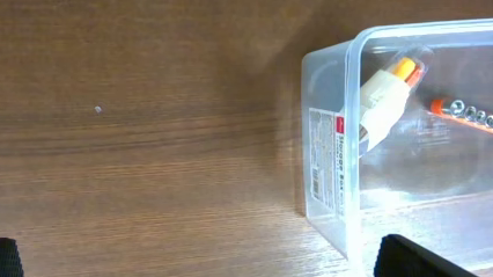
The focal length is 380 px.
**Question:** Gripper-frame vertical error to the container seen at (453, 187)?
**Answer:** Down: 162 mm.

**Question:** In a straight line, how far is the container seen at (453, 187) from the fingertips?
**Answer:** Approximately 403 mm.

